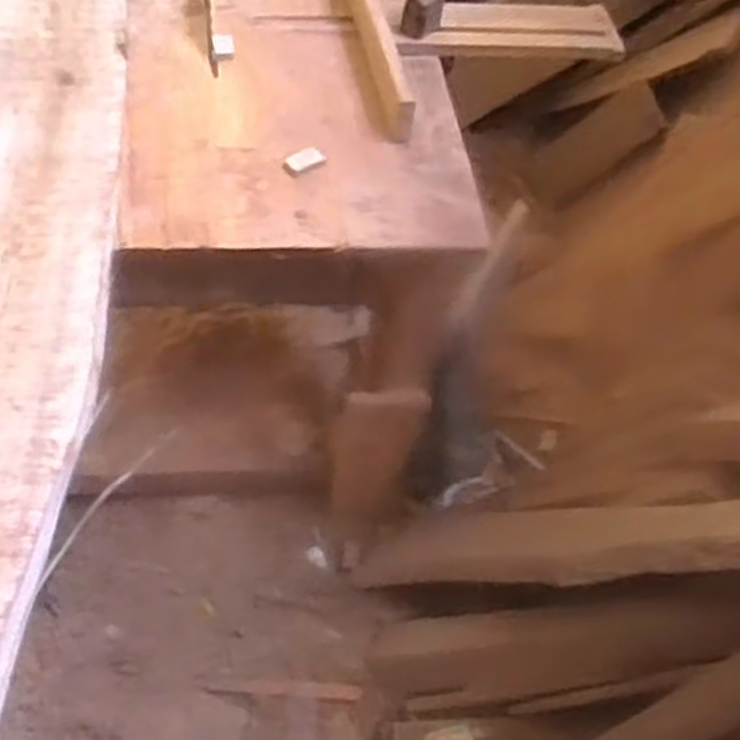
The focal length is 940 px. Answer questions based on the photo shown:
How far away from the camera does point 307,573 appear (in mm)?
1641

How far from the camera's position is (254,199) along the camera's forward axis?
3.922 ft

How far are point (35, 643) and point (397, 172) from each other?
94.5 centimetres

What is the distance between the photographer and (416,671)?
151.8 centimetres

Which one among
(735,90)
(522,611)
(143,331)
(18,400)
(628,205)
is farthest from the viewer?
(628,205)

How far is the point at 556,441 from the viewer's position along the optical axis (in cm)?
175.7

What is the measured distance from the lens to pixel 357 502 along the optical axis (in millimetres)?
1601

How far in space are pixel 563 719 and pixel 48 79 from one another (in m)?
1.191

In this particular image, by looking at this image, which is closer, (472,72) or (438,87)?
(438,87)

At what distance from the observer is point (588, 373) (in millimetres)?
2139

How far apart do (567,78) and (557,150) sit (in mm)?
166

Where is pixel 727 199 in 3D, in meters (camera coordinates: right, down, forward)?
(0.818, -0.386, 2.247)

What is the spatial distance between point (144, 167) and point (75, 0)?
34.1cm

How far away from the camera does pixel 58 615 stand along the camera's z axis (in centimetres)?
152.7

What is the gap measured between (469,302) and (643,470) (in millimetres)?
433

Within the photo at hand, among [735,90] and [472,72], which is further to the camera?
[472,72]

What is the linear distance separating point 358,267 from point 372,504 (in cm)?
46.6

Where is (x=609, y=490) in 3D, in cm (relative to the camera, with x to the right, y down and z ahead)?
(41.1, 21.0, 163.1)

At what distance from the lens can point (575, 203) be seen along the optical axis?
2.386 metres

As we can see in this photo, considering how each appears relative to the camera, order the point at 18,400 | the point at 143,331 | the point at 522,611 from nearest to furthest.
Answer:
the point at 18,400, the point at 522,611, the point at 143,331

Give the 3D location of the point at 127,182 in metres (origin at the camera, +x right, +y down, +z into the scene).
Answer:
(-0.304, -0.234, 1.187)

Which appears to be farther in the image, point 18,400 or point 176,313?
point 176,313

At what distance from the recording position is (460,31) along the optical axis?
150.9 centimetres
